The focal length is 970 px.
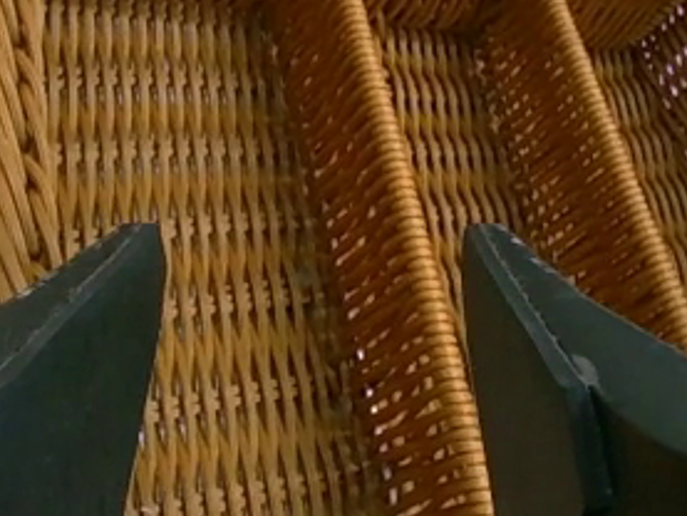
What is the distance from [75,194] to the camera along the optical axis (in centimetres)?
27.1

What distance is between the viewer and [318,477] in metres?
0.271

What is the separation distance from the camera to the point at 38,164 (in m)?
0.215

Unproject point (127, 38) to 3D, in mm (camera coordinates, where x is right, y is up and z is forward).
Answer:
(-69, 70, 301)

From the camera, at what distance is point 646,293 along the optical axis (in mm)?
295

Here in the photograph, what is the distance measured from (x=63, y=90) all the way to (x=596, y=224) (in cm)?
17.2

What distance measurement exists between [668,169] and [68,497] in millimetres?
328

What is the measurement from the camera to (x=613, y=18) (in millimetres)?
381

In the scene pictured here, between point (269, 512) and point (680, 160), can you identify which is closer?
point (269, 512)

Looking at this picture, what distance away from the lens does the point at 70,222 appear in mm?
268

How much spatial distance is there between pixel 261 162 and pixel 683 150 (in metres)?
0.185

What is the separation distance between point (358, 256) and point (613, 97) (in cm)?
16.8

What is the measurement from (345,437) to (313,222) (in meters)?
0.065

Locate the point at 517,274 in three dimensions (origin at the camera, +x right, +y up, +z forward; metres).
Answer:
(0.021, -0.002, 0.118)

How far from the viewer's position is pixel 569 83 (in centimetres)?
31.9

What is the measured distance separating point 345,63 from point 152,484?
4.98 inches

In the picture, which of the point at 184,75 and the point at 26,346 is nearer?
the point at 26,346

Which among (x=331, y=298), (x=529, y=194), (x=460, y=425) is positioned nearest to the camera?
(x=460, y=425)

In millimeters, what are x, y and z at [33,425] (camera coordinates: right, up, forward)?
(-30, -16, 95)

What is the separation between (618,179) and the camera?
0.302 metres

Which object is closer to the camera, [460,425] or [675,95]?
[460,425]

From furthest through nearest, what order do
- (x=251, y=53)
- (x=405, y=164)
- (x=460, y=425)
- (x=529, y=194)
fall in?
(x=529, y=194) → (x=251, y=53) → (x=405, y=164) → (x=460, y=425)

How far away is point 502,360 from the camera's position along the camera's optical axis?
4.64 inches
